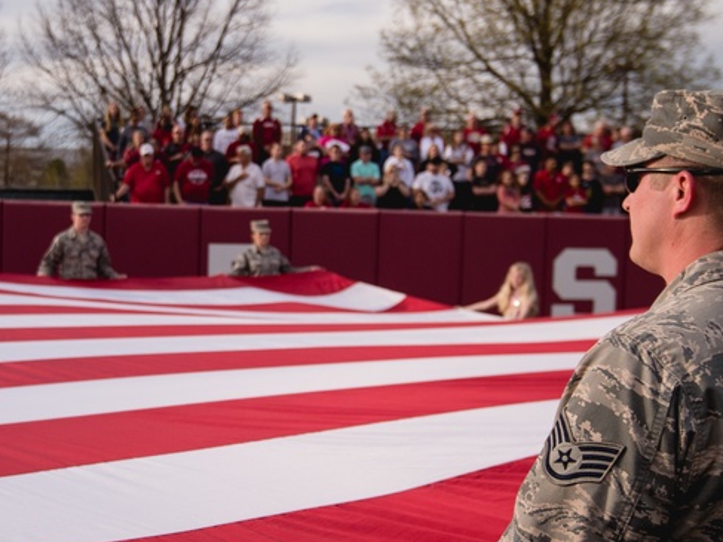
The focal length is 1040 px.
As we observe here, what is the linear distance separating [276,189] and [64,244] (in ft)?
16.1

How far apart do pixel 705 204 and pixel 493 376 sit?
3.15m

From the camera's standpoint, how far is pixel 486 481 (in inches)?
121

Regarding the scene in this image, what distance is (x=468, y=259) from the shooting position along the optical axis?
40.0 ft

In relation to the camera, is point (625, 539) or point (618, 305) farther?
point (618, 305)

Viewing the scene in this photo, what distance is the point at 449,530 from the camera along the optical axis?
2.61 m

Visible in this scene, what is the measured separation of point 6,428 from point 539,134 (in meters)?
13.1

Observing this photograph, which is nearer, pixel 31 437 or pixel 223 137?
pixel 31 437

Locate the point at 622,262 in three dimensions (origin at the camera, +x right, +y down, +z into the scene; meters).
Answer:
(3.01, -0.10, 12.76)

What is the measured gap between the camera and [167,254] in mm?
10934

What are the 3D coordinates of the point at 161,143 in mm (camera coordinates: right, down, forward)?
(-2632, -1681, 13530)

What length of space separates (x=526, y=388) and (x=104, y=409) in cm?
179

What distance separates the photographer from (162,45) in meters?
30.3

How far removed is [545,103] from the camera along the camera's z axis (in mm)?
25875

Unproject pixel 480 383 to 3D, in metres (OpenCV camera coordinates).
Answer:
(0.49, 0.48, 4.51)

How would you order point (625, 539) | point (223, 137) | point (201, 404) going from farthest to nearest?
point (223, 137), point (201, 404), point (625, 539)

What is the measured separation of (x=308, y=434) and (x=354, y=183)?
9.93m

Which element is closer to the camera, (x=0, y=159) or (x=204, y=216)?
(x=204, y=216)

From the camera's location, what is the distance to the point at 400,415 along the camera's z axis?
3.86 meters

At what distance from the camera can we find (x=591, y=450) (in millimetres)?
1370

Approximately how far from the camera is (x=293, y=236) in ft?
37.4

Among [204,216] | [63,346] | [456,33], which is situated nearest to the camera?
[63,346]

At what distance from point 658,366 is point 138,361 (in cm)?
351
